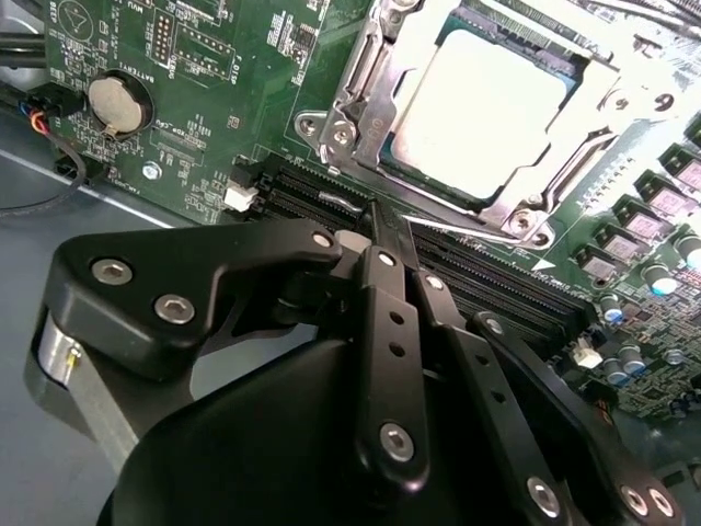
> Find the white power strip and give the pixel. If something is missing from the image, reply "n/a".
n/a
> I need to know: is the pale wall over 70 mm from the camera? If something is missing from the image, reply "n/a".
n/a
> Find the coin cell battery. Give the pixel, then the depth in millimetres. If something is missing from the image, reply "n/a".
118,100, 154 mm
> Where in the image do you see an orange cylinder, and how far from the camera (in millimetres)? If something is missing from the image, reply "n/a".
n/a
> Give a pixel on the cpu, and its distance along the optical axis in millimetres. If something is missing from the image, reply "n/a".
483,109, 131 mm
